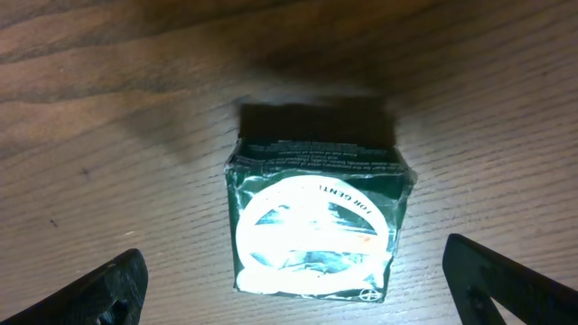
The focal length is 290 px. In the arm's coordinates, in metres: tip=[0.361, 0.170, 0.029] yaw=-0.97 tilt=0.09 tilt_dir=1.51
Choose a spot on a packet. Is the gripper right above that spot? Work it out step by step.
Packet: pixel (315, 221)
Going straight down, the gripper lands at: (288, 241)
Gap right in the image ~ 0.009 m
Gap up in the image ~ 0.008 m
Image right, in the arm's axes = (cos(yaw), sin(yaw)) = (cos(-0.97), sin(-0.97)) = (0.565, -0.825)
Image up, in the arm's axes = (-sin(yaw), cos(yaw)) = (0.825, 0.565)
Move = gap right * image right + gap up * image up = 0.009 * (0.565, -0.825) + 0.008 * (0.825, 0.565) = (0.012, -0.003) m
Target = tip + move = (0.361, 0.170) + (0.012, -0.003) = (0.373, 0.167) m
Distance to move = sqrt(0.012**2 + (-0.003)**2) = 0.012 m
Lined up (within 0.02 m)? 0.012 < 0.02, so yes
